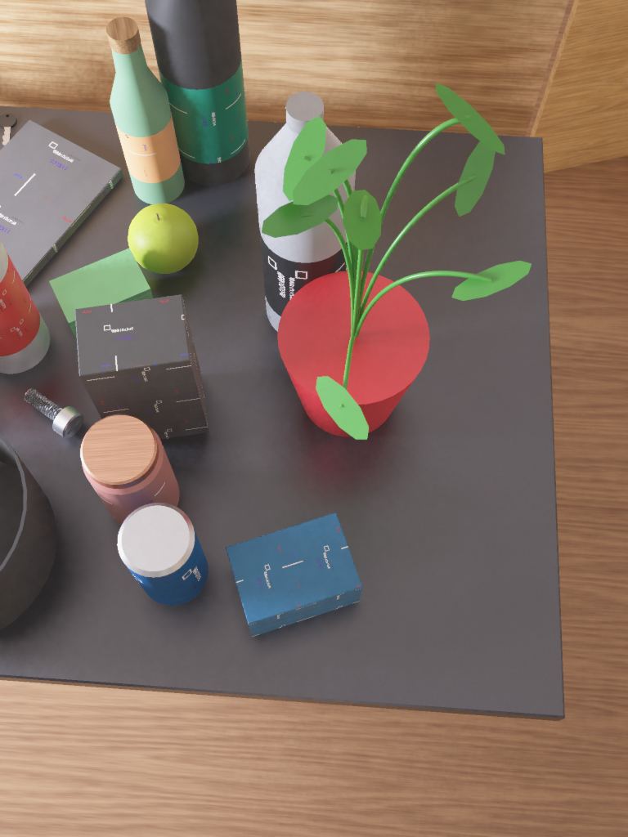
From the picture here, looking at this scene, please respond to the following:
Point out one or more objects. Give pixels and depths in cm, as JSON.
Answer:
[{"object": "box", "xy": [294, 574], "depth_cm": 82.1}, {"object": "jar", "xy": [127, 465], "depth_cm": 78.4}]

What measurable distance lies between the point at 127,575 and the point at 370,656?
0.248 meters

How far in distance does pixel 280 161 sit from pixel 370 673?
1.537 feet

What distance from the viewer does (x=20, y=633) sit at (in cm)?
86.1

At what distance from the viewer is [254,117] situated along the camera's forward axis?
1.271 meters

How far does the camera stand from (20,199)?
1045 mm

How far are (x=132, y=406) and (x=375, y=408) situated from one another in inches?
9.02

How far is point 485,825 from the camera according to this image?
4.665 ft

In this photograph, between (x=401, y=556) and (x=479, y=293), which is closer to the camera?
(x=479, y=293)

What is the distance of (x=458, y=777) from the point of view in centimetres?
145.0

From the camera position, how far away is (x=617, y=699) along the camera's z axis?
1499mm

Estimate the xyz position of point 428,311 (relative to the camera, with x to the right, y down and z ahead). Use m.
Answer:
(0.126, -0.118, 1.003)

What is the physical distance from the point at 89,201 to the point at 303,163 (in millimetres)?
479

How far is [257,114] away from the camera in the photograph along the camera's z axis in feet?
4.153

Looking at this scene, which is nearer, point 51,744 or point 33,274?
point 33,274

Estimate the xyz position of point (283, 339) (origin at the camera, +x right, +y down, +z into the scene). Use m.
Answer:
(-0.028, -0.073, 0.844)

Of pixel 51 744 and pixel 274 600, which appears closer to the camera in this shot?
pixel 274 600

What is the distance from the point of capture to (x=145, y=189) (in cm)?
103.5
